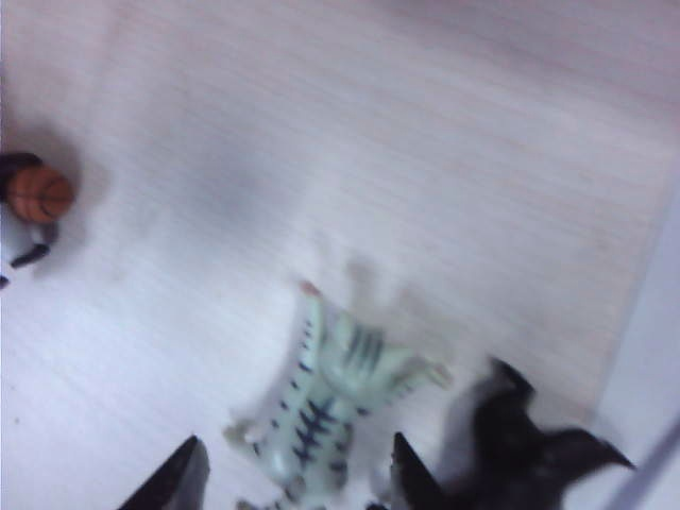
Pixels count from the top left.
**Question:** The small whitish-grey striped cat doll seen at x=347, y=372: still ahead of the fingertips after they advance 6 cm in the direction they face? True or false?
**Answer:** false

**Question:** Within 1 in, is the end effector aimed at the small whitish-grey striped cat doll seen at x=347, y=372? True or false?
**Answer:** true

